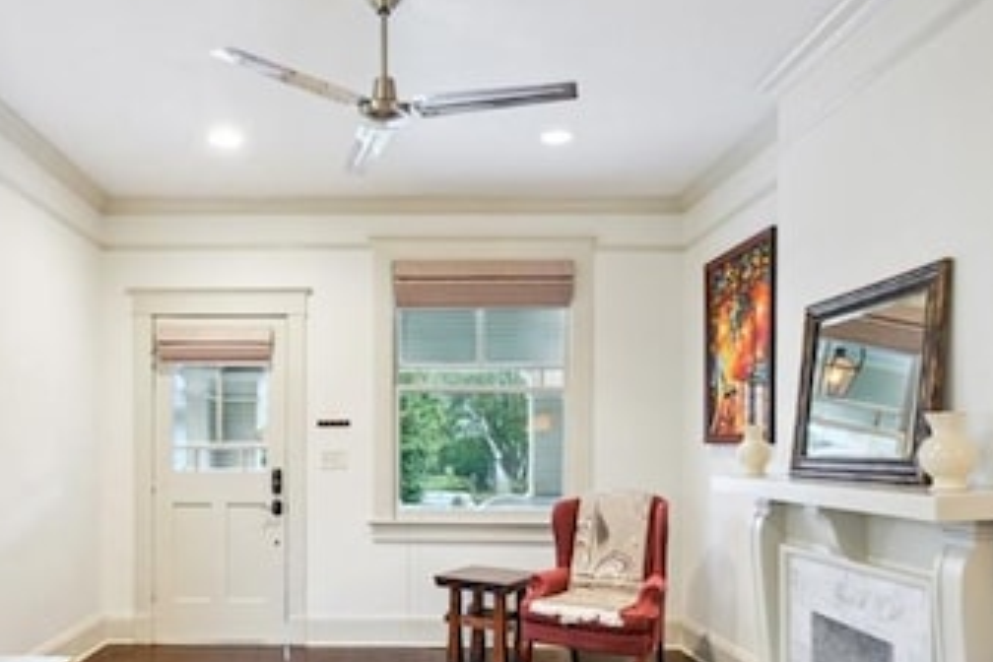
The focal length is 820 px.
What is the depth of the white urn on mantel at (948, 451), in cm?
220.5
